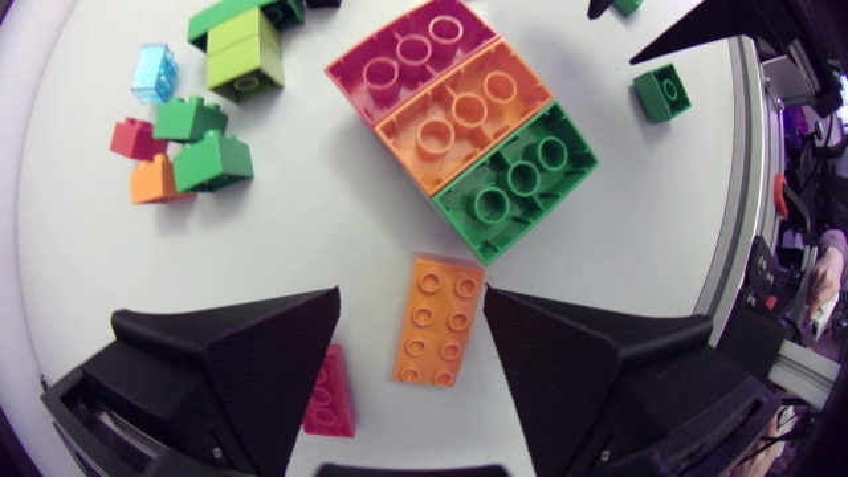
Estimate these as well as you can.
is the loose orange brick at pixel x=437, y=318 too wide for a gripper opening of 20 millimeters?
yes
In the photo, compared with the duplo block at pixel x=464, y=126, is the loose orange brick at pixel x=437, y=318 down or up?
down
